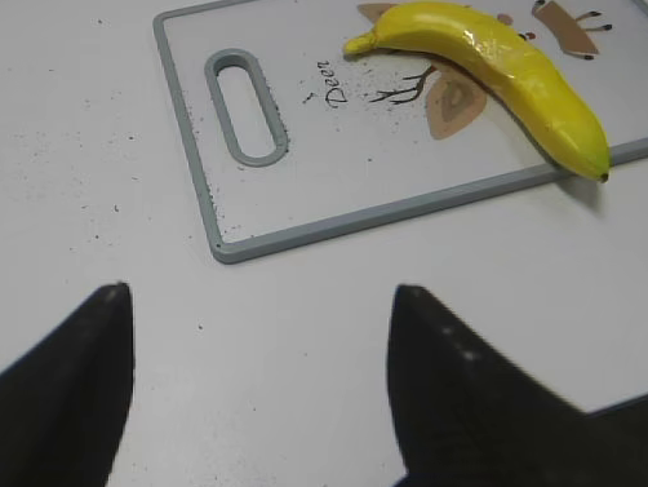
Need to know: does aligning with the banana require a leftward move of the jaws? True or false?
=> False.
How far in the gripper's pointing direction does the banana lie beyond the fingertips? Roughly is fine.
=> 30 cm.
